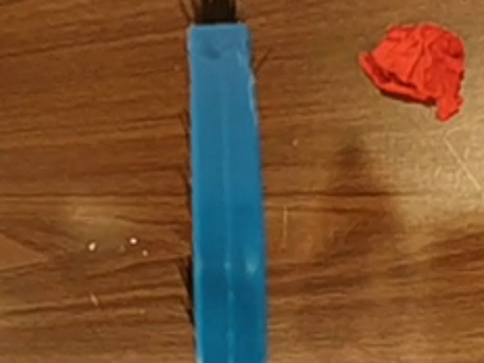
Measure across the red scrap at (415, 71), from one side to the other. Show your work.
Physical span ≈ 3.2 cm
Opposite edges: (402, 99), (438, 25)
Span in pixels = √((438 - 402)² + (99 - 25)²) = 82 px
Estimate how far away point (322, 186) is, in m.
0.291
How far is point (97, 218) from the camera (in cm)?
32.8
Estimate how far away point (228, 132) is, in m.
0.082
